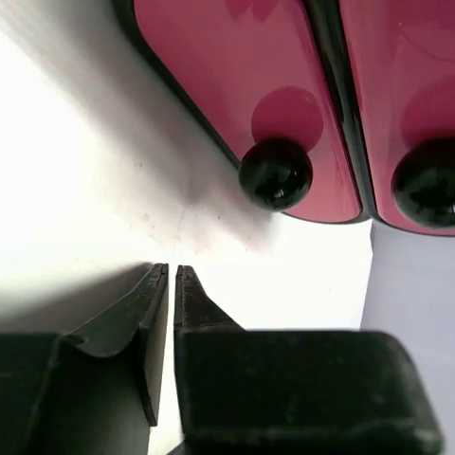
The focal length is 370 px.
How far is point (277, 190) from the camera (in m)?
0.14
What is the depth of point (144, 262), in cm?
14.6
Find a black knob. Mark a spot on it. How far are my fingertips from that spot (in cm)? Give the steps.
Where the fingertips would meet: pixel (171, 273), depth: about 14.9 cm
Black knob: pixel (275, 170), depth: about 14.0 cm
Forward = object depth - fingertip depth = 14.0 - 14.9 = -0.9 cm
Right of the fingertips: about 3.9 cm
Down from the fingertips: about -4.0 cm
Total distance = sqrt(forward^2 + right^2 + down^2) = sqrt((-0.9)^2 + 3.9^2 + (-4.0)^2) = 5.7 cm
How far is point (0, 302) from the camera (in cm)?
9.7
